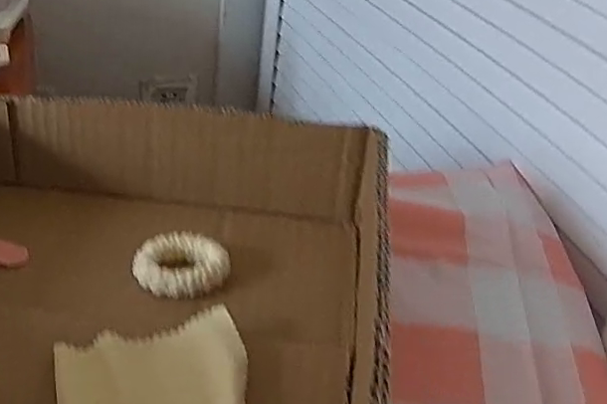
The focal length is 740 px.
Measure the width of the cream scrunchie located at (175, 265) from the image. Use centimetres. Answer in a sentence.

The cream scrunchie located at (175, 265) measures 4.7 centimetres across.

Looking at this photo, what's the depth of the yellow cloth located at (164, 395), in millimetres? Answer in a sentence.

Seen from the camera, the yellow cloth located at (164, 395) lies at a depth of 293 millimetres.

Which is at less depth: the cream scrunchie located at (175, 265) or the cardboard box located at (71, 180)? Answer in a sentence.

Out of the cream scrunchie located at (175, 265) and the cardboard box located at (71, 180), closest to the camera is the cream scrunchie.

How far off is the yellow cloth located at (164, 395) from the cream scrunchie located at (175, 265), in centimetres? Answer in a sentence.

Between the cream scrunchie located at (175, 265) and the yellow cloth located at (164, 395), the distance is 10.2 centimetres.

